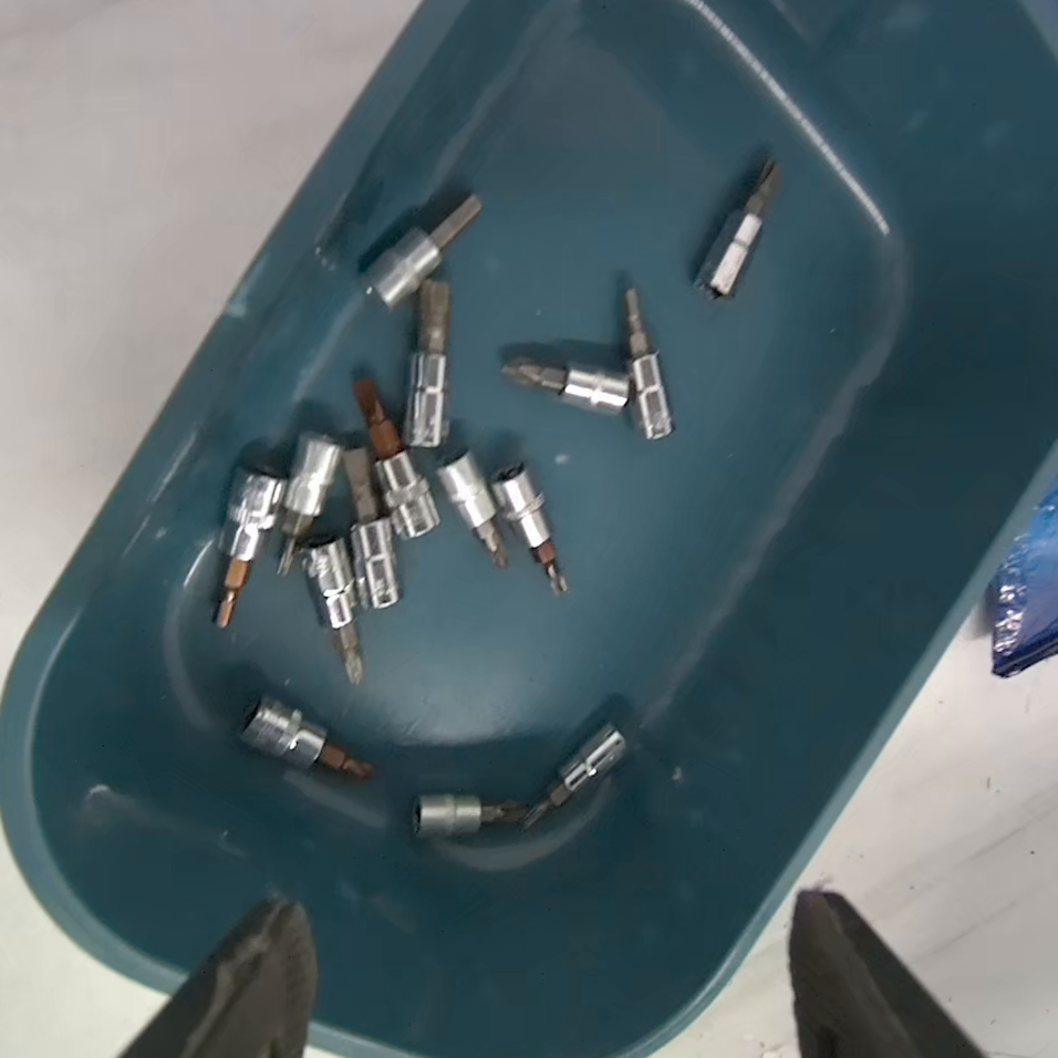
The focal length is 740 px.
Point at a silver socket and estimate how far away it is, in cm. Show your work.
Pixel: (406, 493)
Edge pixels: (394, 455), (420, 535)
Apparent span = sqrt((420 - 394)**2 + (535 - 455)**2) = 84 px
Actual span ~ 2.0 cm
Depth = focal length * actual span / apparent span = 740 * 2.0 / 84 = 17.6 cm
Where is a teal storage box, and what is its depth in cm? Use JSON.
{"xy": [702, 4], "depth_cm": 18.7}
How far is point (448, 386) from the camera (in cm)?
19.1
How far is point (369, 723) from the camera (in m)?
0.204
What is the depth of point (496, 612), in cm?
20.8
